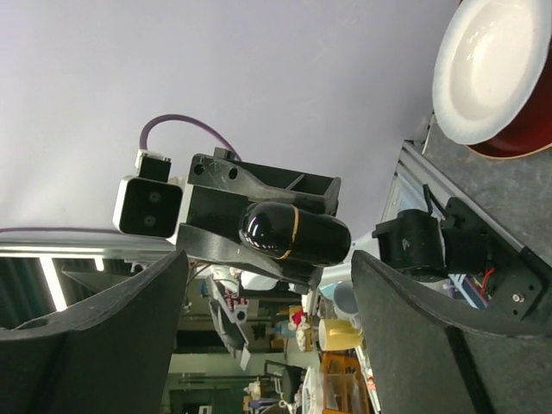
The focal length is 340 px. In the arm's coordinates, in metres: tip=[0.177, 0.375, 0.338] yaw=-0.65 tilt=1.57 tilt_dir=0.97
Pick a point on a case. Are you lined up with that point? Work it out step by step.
Case: at (293, 235)
Going straight down, the gripper lands at: (273, 254)
Gap right in the image: about 0.023 m
Gap up in the image: about -0.004 m
Image right, in the arm's axes = (cos(yaw), sin(yaw)) = (cos(-0.65), sin(-0.65)) = (0.796, -0.605)
Image up, in the arm's axes = (-sin(yaw), cos(yaw)) = (0.605, 0.796)
Move = gap right * image right + gap up * image up = 0.023 * (0.796, -0.605) + (-0.004) * (0.605, 0.796) = (0.016, -0.017) m
New position = tip + move = (0.177, 0.375) + (0.016, -0.017) = (0.193, 0.358) m
Length of the move = sqrt(0.016^2 + (-0.017)^2) = 0.023 m
Lined up (within 0.02 m)? 0.023 >= 0.02, so no
